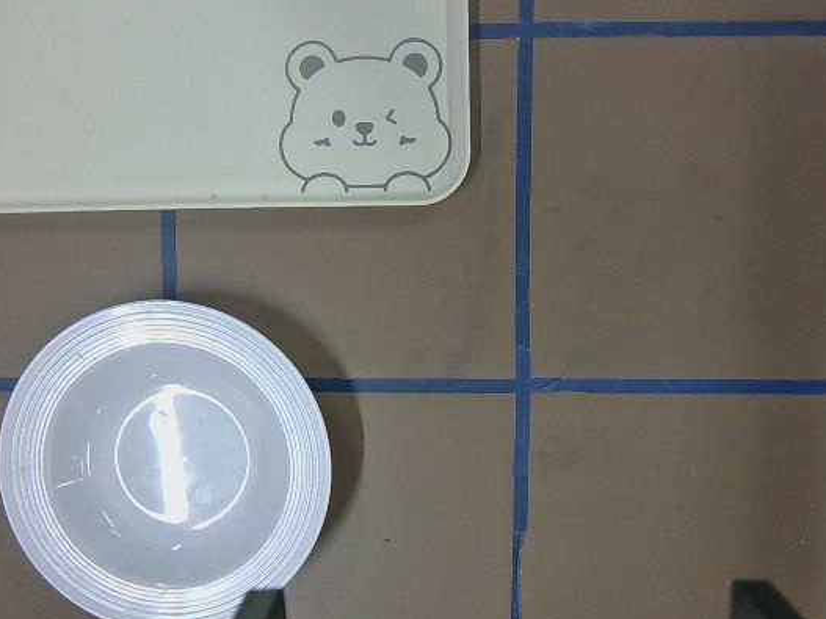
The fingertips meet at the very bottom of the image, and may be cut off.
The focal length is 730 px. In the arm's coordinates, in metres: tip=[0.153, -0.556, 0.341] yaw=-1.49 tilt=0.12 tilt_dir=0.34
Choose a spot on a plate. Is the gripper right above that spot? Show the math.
Plate: pixel (166, 459)
Where the gripper would land: (484, 422)
Offset right in the picture ~ -0.221 m
Offset up in the picture ~ -0.021 m
Picture right, in the arm's axes = (cos(yaw), sin(yaw)) = (cos(-1.49), sin(-1.49)) = (0.081, -0.997)
Picture up, in the arm's axes = (-sin(yaw), cos(yaw)) = (0.997, 0.081)
Move = offset right * picture right + offset up * picture up = -0.221 * (0.081, -0.997) + (-0.021) * (0.997, 0.081) = (-0.039, 0.219) m
New position = tip + move = (0.153, -0.556) + (-0.039, 0.219) = (0.114, -0.337) m
Distance to move = sqrt((-0.039)**2 + 0.219**2) = 0.222 m
Lined up (within 0.02 m)? 0.222 >= 0.02, so no
